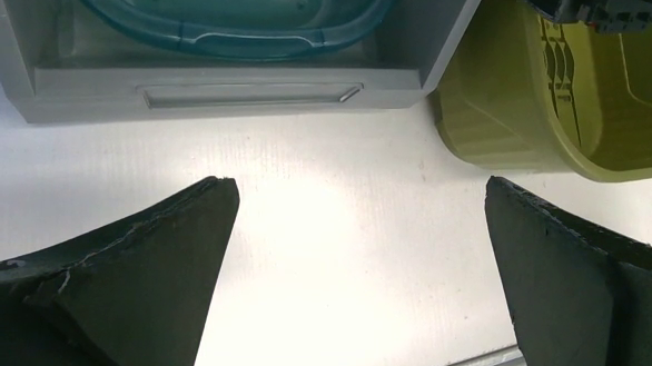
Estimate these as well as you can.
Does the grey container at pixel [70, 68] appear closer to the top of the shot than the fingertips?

yes

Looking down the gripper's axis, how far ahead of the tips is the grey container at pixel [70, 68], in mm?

113 millimeters

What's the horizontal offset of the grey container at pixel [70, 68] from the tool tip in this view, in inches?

left 6.9 inches

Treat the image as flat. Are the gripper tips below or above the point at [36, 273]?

above

